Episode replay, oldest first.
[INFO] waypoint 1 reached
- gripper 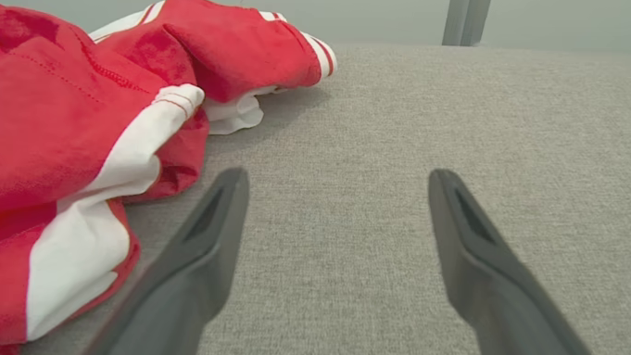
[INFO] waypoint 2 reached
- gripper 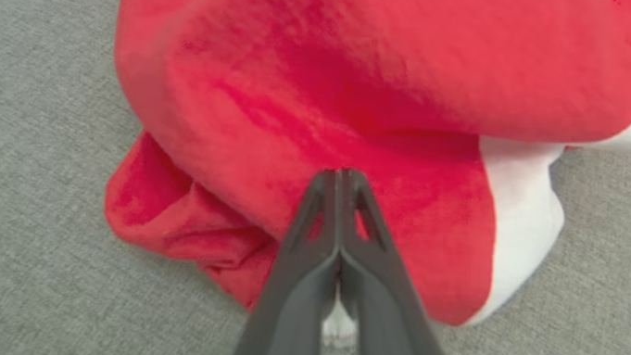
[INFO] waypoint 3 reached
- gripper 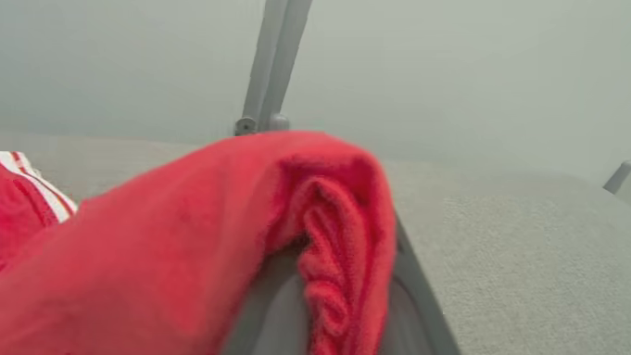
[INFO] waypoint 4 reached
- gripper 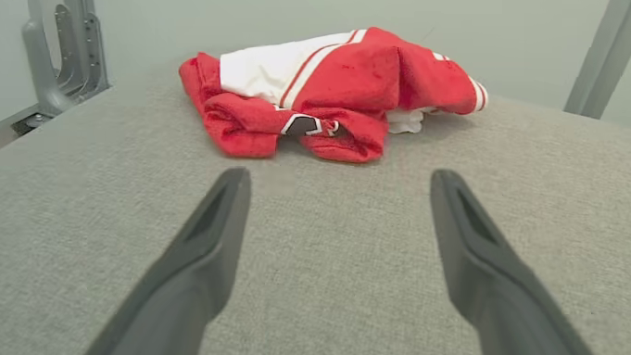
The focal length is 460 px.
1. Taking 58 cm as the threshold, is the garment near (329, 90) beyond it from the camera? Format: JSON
{"result": false}
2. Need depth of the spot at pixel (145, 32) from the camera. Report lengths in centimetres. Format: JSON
{"result_cm": 85.3}
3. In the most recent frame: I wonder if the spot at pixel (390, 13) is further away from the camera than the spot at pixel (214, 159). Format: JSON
{"result": true}
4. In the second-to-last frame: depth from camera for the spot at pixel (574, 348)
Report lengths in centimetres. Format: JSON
{"result_cm": 36.9}
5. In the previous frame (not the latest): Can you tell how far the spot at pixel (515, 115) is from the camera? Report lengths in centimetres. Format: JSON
{"result_cm": 75.1}
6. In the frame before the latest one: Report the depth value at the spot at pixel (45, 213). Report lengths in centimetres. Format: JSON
{"result_cm": 26.6}
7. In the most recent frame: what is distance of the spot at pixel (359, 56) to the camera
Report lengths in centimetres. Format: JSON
{"result_cm": 32.3}
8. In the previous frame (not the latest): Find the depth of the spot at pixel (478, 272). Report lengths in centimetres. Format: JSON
{"result_cm": 40.9}
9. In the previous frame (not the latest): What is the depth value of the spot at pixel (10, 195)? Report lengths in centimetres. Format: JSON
{"result_cm": 26.2}
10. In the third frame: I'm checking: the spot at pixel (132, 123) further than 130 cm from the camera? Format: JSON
{"result": false}
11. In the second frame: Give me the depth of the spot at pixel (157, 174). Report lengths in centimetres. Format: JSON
{"result_cm": 11.8}
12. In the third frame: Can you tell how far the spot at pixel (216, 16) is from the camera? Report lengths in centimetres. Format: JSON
{"result_cm": 55.6}
